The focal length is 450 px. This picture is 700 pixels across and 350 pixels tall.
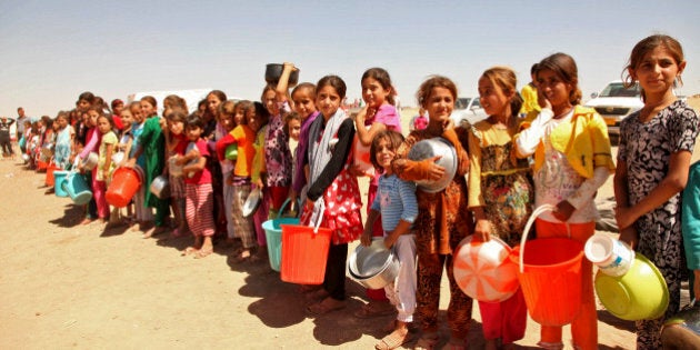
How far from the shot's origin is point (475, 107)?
634 inches

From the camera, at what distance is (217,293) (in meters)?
4.05

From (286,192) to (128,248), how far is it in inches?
101

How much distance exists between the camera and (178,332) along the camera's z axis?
3.39m

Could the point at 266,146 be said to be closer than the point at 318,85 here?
No

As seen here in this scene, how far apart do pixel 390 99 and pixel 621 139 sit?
5.35 ft

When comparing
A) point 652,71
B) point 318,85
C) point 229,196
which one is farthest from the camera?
point 229,196

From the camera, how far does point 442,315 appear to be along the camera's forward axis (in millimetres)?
3391

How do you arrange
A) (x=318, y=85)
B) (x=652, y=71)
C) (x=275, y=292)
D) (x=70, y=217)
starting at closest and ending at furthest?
(x=652, y=71) → (x=318, y=85) → (x=275, y=292) → (x=70, y=217)

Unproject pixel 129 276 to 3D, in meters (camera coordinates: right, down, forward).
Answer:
(-2.24, 1.03, 4.62)

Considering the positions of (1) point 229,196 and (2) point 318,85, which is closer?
(2) point 318,85

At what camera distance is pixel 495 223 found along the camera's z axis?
8.25ft

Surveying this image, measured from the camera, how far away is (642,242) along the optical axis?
2357 mm

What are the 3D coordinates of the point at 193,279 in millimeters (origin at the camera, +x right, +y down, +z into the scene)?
(-1514, 1013, 4406)

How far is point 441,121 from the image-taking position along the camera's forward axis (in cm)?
269

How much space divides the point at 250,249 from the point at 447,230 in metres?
2.81

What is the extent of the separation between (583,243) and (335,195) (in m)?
1.64

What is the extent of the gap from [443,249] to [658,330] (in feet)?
3.79

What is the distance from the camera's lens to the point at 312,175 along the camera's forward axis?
134 inches

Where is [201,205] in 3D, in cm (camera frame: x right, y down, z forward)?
(-164, 33, 502)

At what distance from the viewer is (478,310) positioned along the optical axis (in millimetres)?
3512

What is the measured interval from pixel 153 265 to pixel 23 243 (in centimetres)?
270

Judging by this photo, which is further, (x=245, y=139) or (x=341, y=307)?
(x=245, y=139)
